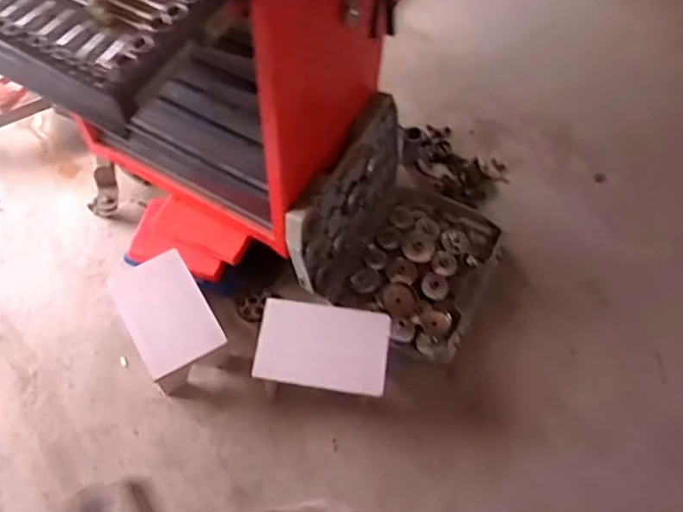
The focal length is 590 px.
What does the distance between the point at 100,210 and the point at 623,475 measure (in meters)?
1.593

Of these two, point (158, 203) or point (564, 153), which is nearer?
point (158, 203)

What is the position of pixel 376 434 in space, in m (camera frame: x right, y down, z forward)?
(0.085, 0.444, 1.460)

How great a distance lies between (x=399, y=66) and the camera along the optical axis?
2169 mm

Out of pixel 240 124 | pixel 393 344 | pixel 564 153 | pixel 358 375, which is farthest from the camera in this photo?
pixel 564 153

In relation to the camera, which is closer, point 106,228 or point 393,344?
point 393,344

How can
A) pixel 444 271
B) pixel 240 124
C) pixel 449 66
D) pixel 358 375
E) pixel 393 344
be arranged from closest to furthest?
pixel 240 124, pixel 358 375, pixel 393 344, pixel 444 271, pixel 449 66

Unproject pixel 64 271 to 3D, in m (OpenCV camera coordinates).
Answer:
(-0.819, 0.045, 1.675)

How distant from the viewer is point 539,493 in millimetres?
1455

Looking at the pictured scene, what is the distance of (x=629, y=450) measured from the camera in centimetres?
151.3

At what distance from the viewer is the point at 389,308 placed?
165.3 centimetres

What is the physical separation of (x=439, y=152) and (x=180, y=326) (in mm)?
1029

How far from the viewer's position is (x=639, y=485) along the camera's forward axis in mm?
1475

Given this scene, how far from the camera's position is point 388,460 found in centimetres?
144.0

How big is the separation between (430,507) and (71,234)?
1.268 m

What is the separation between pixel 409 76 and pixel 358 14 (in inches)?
43.26

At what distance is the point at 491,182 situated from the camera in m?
1.927

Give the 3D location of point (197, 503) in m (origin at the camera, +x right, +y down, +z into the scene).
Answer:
(-0.366, 0.627, 1.445)

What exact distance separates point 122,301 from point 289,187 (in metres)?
0.518

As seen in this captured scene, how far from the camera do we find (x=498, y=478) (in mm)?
1466

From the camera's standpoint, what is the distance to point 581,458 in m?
1.498

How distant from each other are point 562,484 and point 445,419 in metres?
0.312

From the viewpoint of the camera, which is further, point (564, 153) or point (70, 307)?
point (564, 153)
